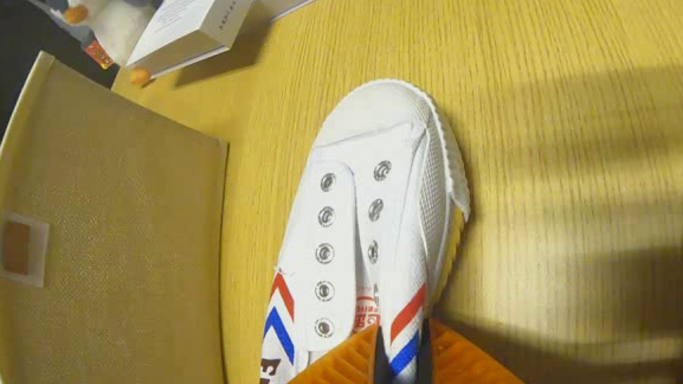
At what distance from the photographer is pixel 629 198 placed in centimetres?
14.1

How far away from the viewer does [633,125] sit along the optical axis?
144 mm

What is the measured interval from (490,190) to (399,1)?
0.594 ft

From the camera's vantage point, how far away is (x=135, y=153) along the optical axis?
239mm

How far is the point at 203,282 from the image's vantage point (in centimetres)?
26.7

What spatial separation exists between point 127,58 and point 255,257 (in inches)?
15.85

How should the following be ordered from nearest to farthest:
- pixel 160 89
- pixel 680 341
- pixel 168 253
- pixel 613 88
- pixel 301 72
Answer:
pixel 680 341 < pixel 613 88 < pixel 168 253 < pixel 301 72 < pixel 160 89

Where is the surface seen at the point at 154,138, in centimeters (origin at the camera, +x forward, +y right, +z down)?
(25.5, -13.5, -4.2)

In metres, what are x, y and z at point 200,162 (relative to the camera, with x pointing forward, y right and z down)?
(0.290, -0.111, -0.024)

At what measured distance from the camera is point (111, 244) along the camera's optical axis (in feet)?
0.690

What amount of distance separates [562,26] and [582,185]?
0.108 meters

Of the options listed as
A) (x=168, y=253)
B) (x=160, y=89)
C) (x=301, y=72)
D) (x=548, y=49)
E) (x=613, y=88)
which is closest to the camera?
(x=613, y=88)

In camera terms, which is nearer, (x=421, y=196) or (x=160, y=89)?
(x=421, y=196)

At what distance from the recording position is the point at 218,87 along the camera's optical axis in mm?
369

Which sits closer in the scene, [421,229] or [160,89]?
[421,229]

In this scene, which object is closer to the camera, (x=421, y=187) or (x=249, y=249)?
(x=421, y=187)

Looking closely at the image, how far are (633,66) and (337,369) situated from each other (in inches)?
8.12

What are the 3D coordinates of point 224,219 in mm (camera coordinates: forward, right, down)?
(303, -95, 26)

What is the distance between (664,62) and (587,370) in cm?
18.1

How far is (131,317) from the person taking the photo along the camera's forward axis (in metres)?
0.212

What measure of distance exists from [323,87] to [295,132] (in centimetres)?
4.3

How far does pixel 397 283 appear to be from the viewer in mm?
126

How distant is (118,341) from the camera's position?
7.81 inches
